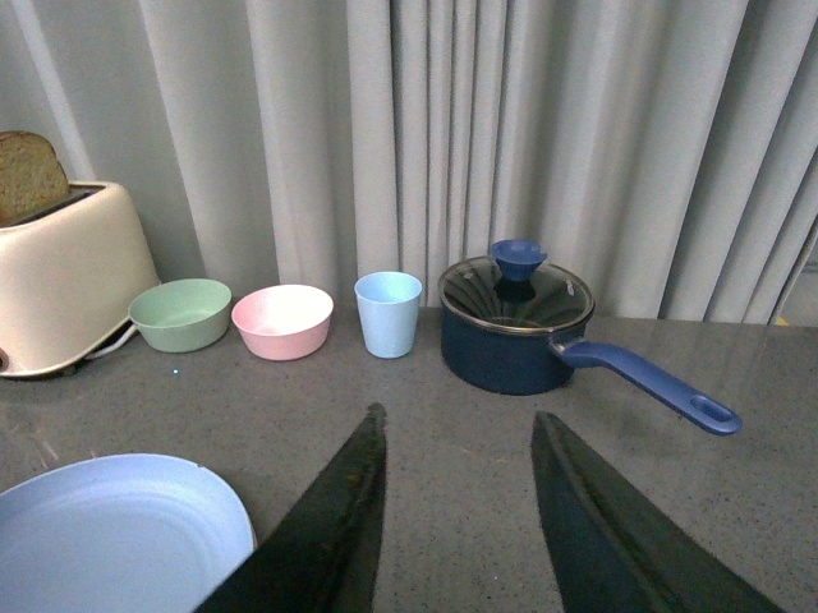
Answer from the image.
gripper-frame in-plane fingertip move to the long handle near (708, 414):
Right by 209mm, down by 179mm.
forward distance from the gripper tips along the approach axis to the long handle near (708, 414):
207mm.
